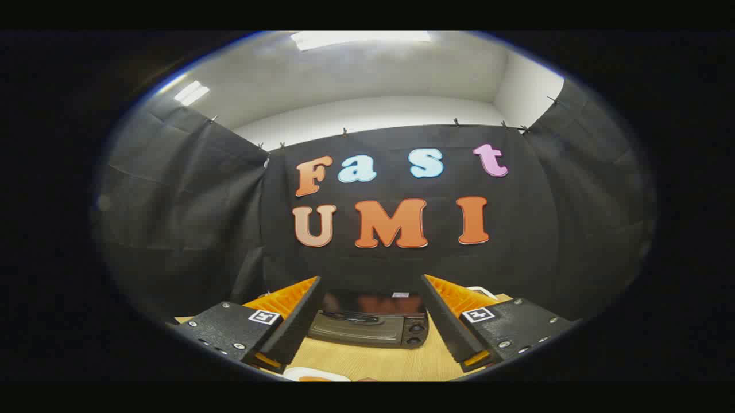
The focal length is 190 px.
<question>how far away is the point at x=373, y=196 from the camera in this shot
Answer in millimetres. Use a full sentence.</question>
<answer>From where the picture was taken, the point at x=373, y=196 is about 990 mm away.</answer>
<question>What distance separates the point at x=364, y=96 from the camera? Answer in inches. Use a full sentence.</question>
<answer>From the viewpoint of this photo, the point at x=364, y=96 is 77.0 in away.</answer>
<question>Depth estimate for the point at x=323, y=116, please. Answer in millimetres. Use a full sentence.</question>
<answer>The point at x=323, y=116 sits 1960 mm from the camera.</answer>
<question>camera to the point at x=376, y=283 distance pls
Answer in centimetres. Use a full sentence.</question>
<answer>The z-distance from the camera to the point at x=376, y=283 is 89.8 cm.</answer>
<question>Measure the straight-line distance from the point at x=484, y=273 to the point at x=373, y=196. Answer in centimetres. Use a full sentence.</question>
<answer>The direct distance between the point at x=484, y=273 and the point at x=373, y=196 works out to 74.2 cm.</answer>
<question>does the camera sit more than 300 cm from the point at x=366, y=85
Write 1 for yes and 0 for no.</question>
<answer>0</answer>
